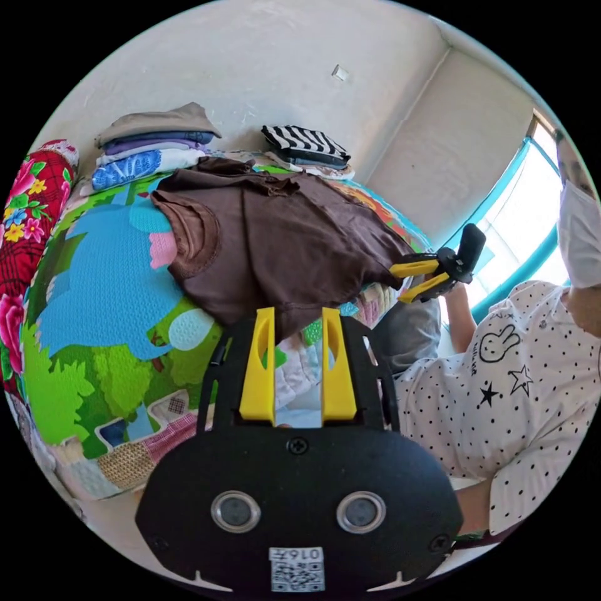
Which sits closer to the camera, the spot at pixel (167,316) or the spot at pixel (345,343), in this frame?
spot at pixel (345,343)

What distance separates the spot at pixel (253,366) from the camera in cm? Just the number.
7.8

Tell me how far into the scene the spot at pixel (358,277) sits, measured from the camera. Give it in cm. Just the number.
32.5

What's the as-the-crow-flies distance from the spot at pixel (379,158) to the spot at pixel (440,286) in cm? Just the number.
201.7

What's farther from the viewpoint: the spot at pixel (420,333) or the spot at pixel (379,158)?
spot at pixel (379,158)

